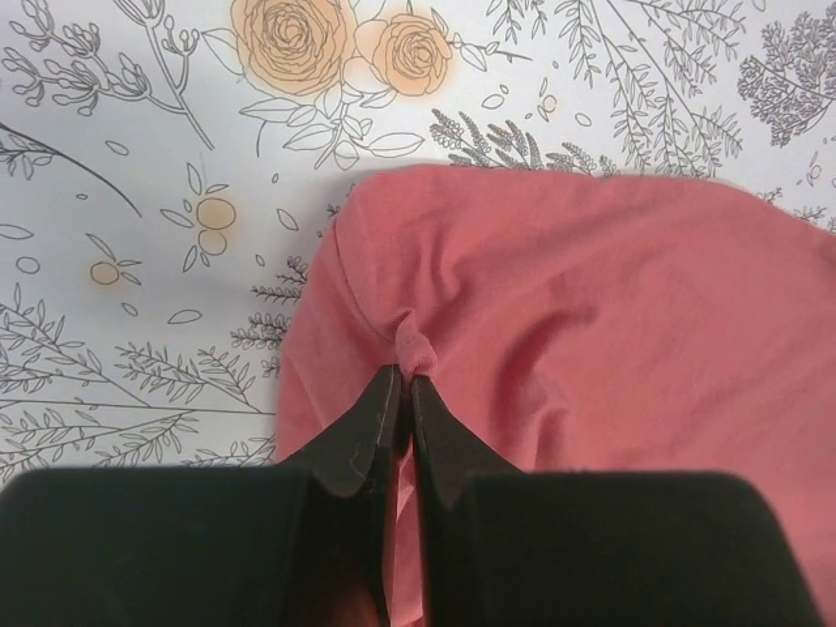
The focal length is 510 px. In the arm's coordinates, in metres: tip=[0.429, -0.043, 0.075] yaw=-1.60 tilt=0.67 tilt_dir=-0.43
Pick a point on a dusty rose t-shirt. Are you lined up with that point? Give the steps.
Dusty rose t-shirt: pixel (625, 323)
Going straight down, the gripper lands at: (389, 362)
Offset right in the picture ≈ 0.117 m
Offset up in the picture ≈ -0.006 m (measured parallel to the ground, though from here the point appears above the landing spot)
Picture right, in the arm's axes = (cos(yaw), sin(yaw)) = (cos(-1.60), sin(-1.60)) = (-0.029, -1.000)
Picture up, in the arm's axes = (-sin(yaw), cos(yaw)) = (1.000, -0.029)
Move = offset right × picture right + offset up × picture up = 0.117 × (-0.029, -1.000) + (-0.006) × (1.000, -0.029) = (-0.009, -0.117) m
New position = tip + move = (0.429, -0.043) + (-0.009, -0.117) = (0.420, -0.160) m
Length of the move = √((-0.009)² + (-0.117)²) = 0.117 m
Lined up (within 0.02 m)? 0.117 ≥ 0.02, so no
